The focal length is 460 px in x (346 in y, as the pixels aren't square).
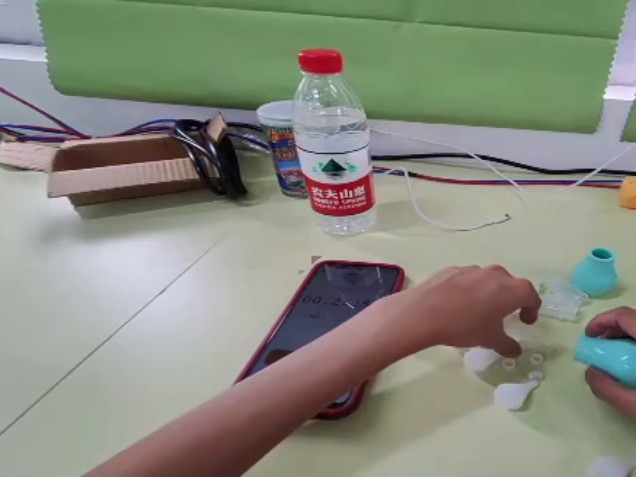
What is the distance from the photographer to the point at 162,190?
608 millimetres

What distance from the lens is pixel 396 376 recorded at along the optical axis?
0.325 meters

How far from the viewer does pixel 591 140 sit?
50.2cm

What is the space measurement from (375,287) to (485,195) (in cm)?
21.9

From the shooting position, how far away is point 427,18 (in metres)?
0.491

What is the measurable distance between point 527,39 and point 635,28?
120 millimetres

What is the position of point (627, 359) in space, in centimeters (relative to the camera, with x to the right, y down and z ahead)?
(18.0, 10.0, 24.2)

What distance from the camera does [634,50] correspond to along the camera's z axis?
420mm

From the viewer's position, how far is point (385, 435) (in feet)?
0.947

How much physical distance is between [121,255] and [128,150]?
8.55 inches

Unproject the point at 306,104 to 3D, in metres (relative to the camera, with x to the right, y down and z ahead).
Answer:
(-0.008, -0.143, 0.390)

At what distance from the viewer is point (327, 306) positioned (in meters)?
0.385

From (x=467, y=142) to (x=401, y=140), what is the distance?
0.084 metres

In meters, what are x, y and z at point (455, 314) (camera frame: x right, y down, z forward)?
(0.074, 0.056, 0.248)

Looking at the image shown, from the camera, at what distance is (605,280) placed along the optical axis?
33.2 cm

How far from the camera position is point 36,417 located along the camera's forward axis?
357 millimetres

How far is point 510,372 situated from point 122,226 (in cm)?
43.5
